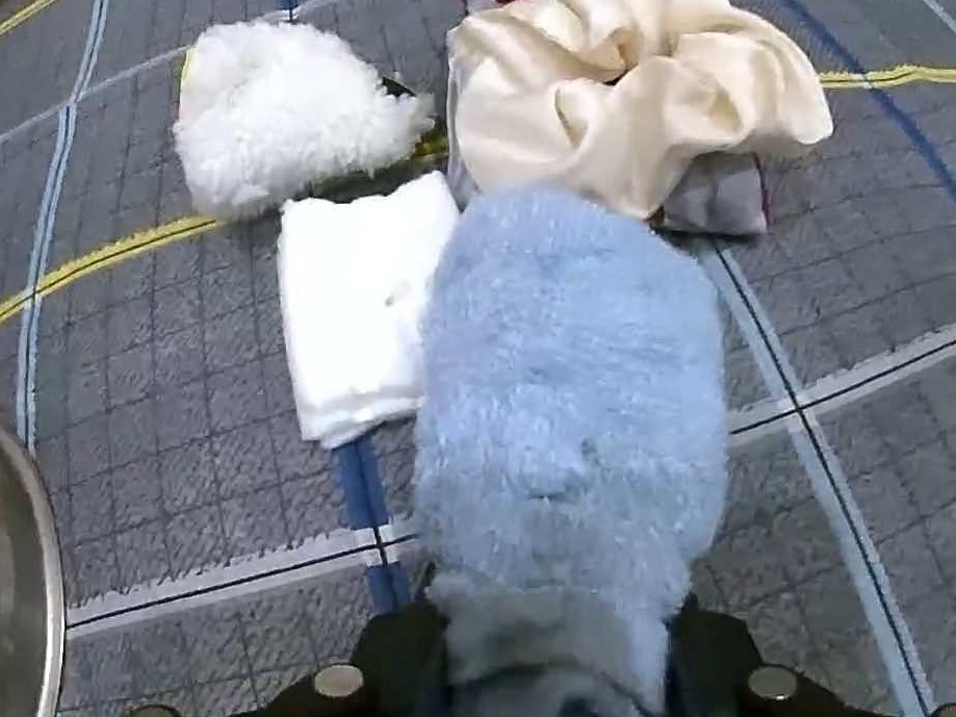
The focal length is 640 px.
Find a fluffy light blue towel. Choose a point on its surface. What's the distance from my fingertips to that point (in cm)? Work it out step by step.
Where the fingertips would meet: pixel (552, 553), depth ≈ 13.1 cm
Fluffy light blue towel: pixel (566, 420), depth ≈ 10.6 cm
Forward = object depth − fingertip depth = 10.6 − 13.1 = -2.5 cm
Right of the fingertips ≈ 0.2 cm
Down from the fingertips ≈ -2.9 cm
Distance = √(forward² + right² + down²) = √((-2.5)² + 0.2² + (-2.9)²) = 3.8 cm
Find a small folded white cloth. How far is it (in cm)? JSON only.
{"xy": [358, 306], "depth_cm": 14.0}
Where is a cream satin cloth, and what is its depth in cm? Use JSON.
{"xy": [639, 98], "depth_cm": 12.6}
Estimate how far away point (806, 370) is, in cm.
15.3
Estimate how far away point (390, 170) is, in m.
0.17
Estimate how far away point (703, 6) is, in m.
0.14
